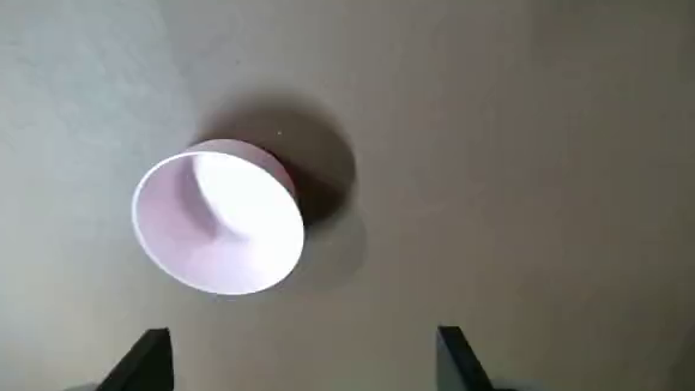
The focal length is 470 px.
### How far must the arm move sideways so the gripper is aligned with the pink bowl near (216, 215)?
With respect to the gripper tips, the lateral displacement of the pink bowl is 8.6 cm to the left.

### What forward advance puts the fingertips level with the pink bowl?
For the fingertips to be even with the pink bowl, the arm must advance 21.8 cm.

